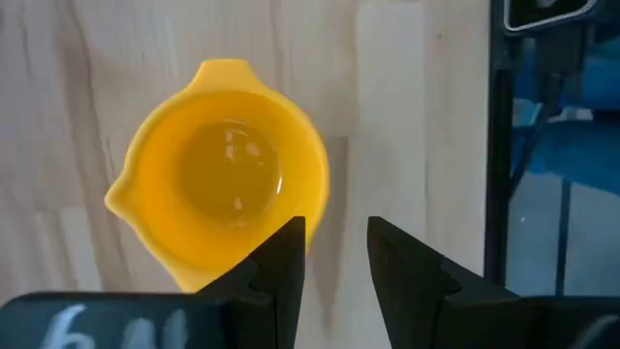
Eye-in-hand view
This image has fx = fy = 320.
If the gripper were to line up with the yellow measuring cup located at [221, 173], would it shift left or right? -> left
Depth reading at the yellow measuring cup located at [221, 173]? -> 14.2 cm
